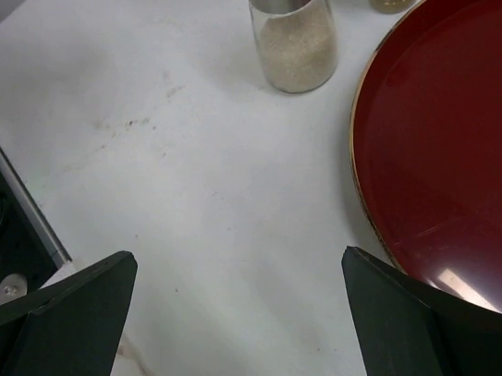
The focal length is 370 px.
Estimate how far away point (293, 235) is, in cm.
26.0
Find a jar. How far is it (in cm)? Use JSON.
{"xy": [290, 15], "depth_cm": 23.6}
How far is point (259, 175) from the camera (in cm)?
28.3
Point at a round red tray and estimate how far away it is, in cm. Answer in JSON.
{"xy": [448, 114], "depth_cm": 25.8}
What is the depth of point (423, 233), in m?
0.234
